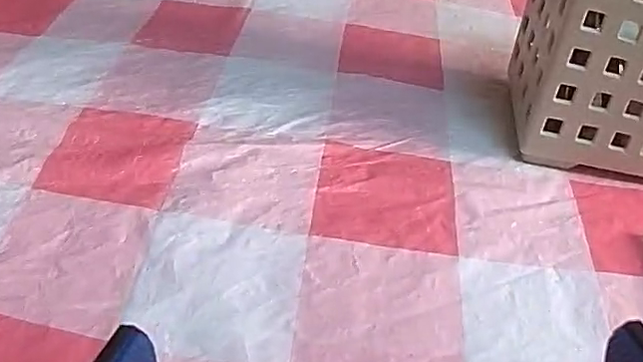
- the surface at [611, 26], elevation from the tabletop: 0.076 m.
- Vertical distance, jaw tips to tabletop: 0.056 m.
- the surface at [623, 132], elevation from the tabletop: 0.028 m.
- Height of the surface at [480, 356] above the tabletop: 0.000 m.
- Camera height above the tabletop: 0.165 m.
